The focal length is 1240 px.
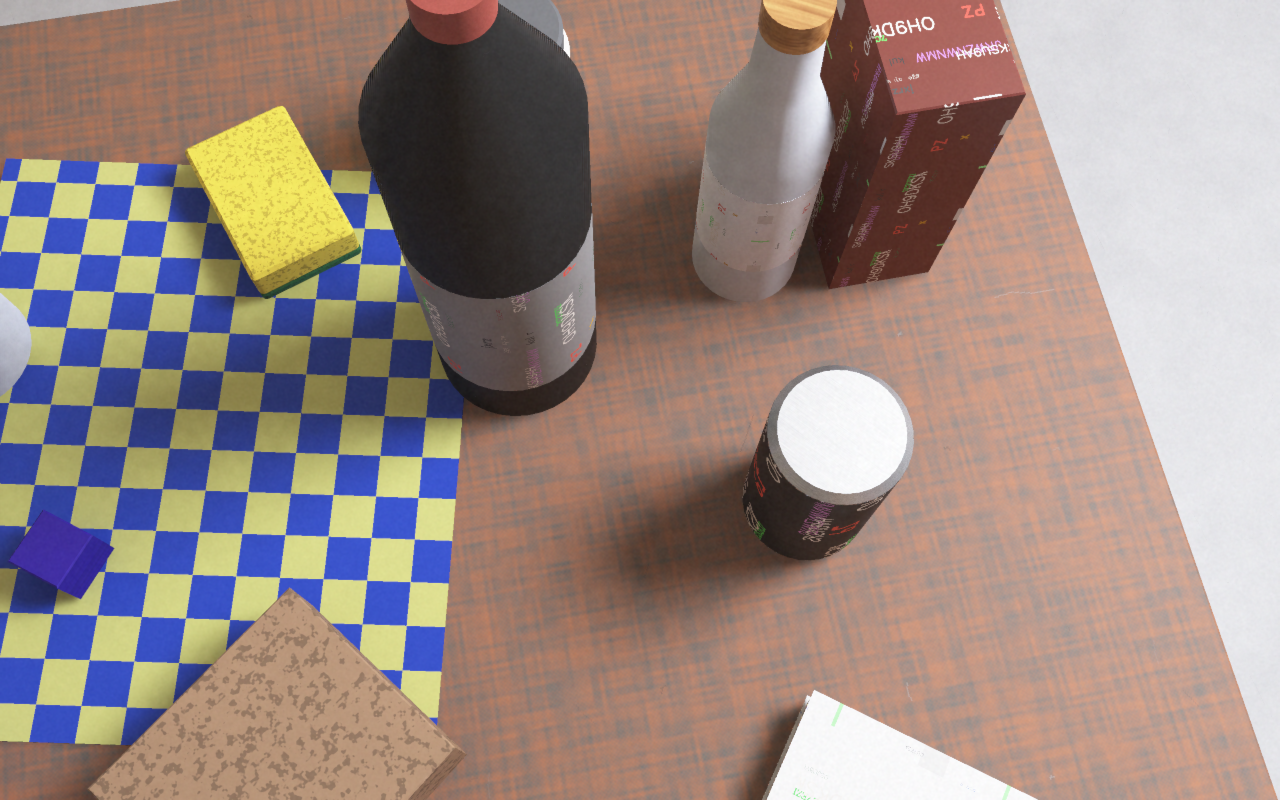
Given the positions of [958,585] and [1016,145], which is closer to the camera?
[958,585]

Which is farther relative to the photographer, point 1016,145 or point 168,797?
point 1016,145

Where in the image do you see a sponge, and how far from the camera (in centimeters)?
(273,202), 68.9 centimeters

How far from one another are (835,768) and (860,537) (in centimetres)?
12.4

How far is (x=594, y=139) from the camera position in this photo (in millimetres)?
740

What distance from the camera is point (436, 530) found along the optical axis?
656 millimetres

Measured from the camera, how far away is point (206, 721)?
0.573 m

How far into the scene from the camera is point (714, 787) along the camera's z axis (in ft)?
2.024

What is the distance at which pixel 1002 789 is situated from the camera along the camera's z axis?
596 millimetres

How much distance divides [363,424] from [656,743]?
23.1cm

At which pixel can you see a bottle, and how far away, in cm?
(765, 155), 56.6 cm

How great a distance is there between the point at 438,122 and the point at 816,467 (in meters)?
0.225

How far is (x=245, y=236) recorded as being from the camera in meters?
0.682

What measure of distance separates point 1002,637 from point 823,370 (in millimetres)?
191

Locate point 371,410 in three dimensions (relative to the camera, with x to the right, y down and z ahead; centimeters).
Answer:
(-14.7, 0.6, 67.8)

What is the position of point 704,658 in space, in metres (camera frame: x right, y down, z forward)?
(0.033, 0.133, 0.638)

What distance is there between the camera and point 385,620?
0.640 metres

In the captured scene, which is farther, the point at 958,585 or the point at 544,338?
the point at 958,585

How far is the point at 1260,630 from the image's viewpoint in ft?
4.109
